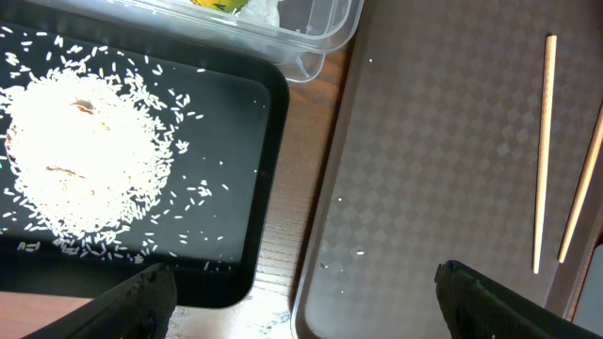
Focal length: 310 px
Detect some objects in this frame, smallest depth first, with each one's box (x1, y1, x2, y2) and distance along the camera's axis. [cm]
1. white rice pile: [0, 64, 173, 245]; 23.4 cm
2. clear plastic container: [28, 0, 364, 82]; 24.9 cm
3. black tray: [0, 0, 289, 308]; 26.2 cm
4. gray baking tray: [292, 0, 603, 338]; 28.8 cm
5. wooden chopstick: [532, 36, 557, 274]; 29.2 cm
6. wooden chopstick: [558, 105, 603, 263]; 31.7 cm

